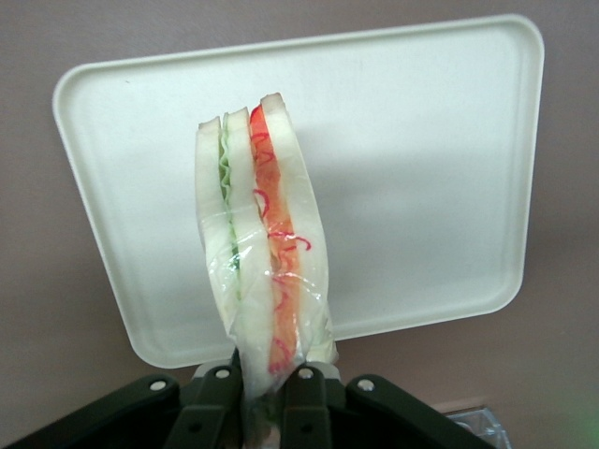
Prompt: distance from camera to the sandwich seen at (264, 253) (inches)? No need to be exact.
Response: It's roughly 5in from the lens.

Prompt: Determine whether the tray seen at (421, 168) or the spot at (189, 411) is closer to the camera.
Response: The spot at (189, 411) is nearer the lens.

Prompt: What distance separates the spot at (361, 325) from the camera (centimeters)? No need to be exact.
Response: Maybe 36cm.

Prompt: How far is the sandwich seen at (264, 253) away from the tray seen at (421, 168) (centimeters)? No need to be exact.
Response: Roughly 23cm in a straight line.

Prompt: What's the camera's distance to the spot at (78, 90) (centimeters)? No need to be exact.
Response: Roughly 27cm.

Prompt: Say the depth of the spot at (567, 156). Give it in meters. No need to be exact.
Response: Its depth is about 0.33m.

